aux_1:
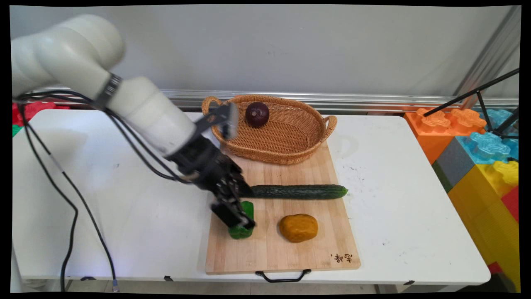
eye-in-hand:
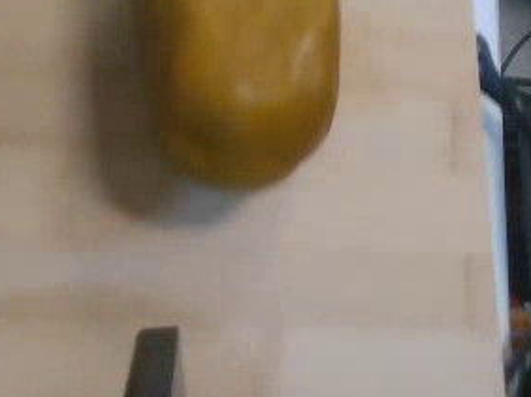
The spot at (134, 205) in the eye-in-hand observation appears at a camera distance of 13.0 in.
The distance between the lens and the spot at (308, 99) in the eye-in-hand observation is 12.0 in.
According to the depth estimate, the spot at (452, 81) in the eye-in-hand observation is 14.5 in from the camera.
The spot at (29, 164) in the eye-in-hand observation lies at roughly 12.8 in from the camera.
